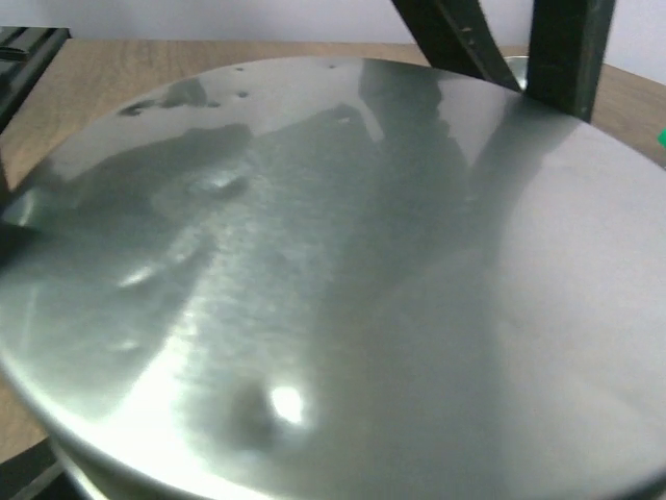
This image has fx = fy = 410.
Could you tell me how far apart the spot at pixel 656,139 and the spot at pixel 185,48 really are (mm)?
488 millimeters
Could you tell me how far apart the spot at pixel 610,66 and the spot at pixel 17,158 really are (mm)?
708 millimeters
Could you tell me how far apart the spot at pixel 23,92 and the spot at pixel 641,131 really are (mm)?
538 millimeters
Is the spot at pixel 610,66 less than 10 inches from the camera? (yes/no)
no
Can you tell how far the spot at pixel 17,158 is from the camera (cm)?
24.5 centimeters
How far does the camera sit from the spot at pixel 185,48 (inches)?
18.3 inches
